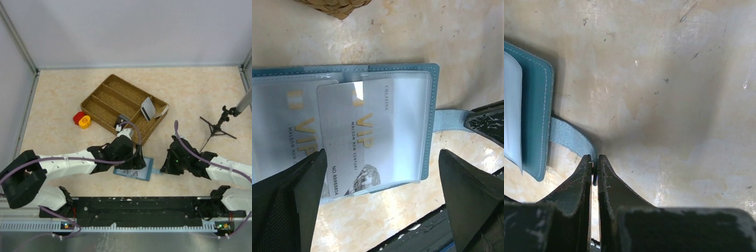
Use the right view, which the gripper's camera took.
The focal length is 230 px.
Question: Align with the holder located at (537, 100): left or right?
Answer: I'd say left.

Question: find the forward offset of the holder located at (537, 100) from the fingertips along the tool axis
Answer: 3.5cm or so.

